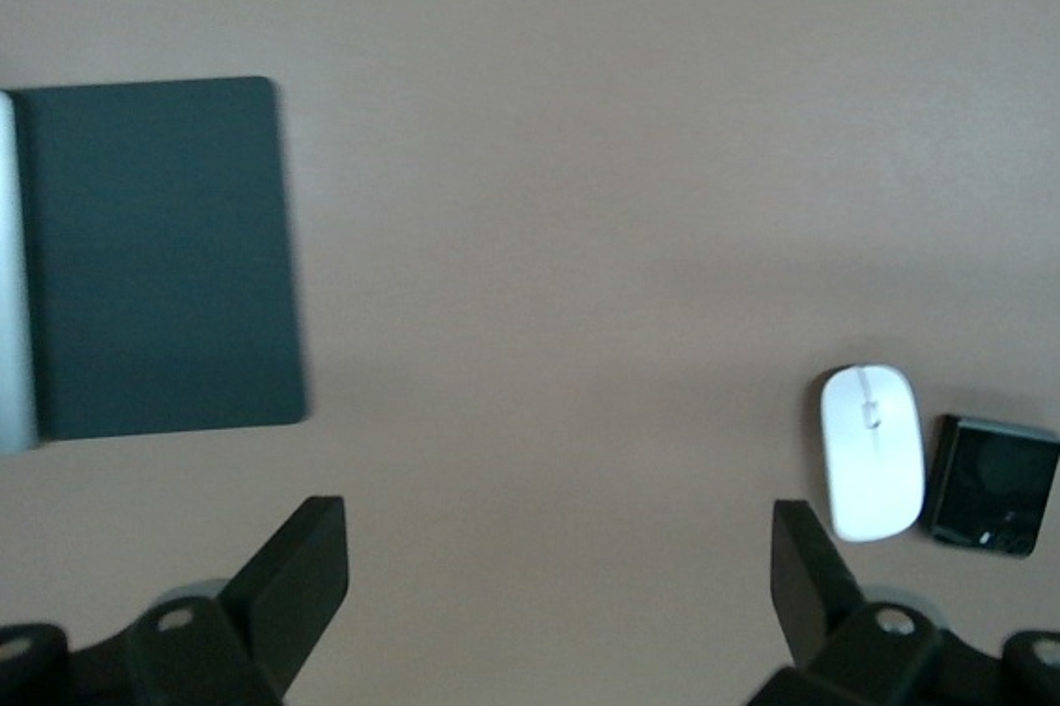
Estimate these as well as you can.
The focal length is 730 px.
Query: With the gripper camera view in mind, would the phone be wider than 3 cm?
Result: yes
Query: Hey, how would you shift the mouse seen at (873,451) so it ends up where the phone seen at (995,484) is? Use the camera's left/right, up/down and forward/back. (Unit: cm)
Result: 8.7 cm right; 2.8 cm down; 2.3 cm forward
